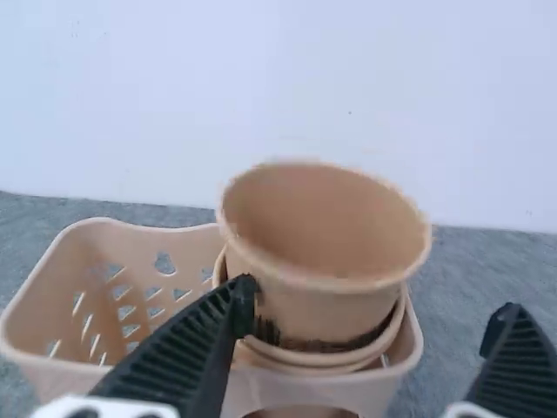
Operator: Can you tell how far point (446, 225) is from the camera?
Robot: 18.0 inches
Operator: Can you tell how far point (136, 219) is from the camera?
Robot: 16.7 inches
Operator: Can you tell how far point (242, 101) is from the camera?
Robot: 15.3 inches
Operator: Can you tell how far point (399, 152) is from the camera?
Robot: 16.4 inches
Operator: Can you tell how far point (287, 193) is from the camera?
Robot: 6.3 inches
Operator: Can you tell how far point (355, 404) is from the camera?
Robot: 5.4 inches
